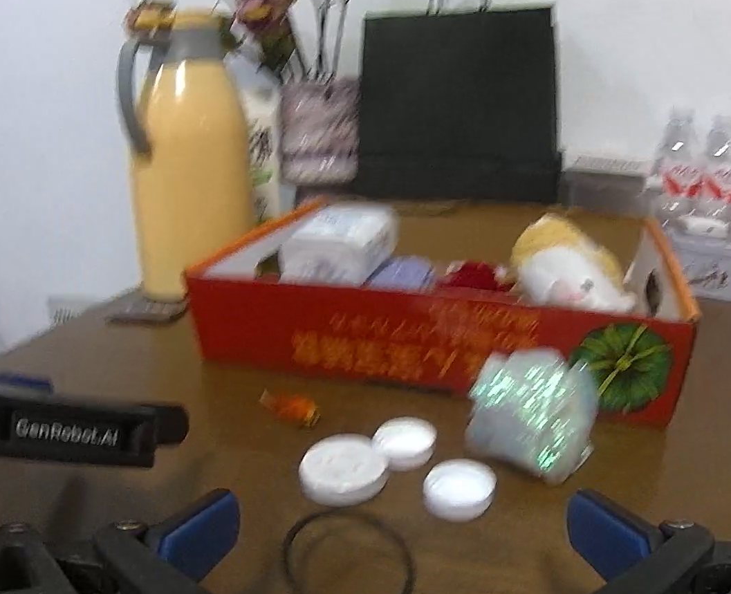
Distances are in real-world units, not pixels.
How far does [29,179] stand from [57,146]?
162 millimetres

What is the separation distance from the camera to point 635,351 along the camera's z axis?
9.58 inches

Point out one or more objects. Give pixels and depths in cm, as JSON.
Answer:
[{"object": "red cardboard box", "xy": [380, 346], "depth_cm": 30.4}, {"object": "orange candy", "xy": [291, 405], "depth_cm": 28.6}, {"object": "plush toy", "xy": [566, 270], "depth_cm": 31.3}]

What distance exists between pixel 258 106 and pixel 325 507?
1.933 feet

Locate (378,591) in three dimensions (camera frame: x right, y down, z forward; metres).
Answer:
(0.003, 0.106, 0.165)

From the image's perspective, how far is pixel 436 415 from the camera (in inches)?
11.11

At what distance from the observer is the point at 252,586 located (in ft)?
0.56

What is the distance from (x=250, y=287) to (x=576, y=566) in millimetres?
245

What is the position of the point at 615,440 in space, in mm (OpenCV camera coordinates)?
(135, 75, 248)

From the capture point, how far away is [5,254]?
1.25m

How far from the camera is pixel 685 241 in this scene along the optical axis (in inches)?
19.69

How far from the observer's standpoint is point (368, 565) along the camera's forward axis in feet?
0.59

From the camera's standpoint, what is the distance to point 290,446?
0.858ft

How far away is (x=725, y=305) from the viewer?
1.533 ft

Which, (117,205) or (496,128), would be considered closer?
(496,128)

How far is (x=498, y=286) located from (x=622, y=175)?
258 millimetres

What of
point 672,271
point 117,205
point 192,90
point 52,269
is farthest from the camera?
point 52,269

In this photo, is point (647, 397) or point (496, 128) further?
point (496, 128)
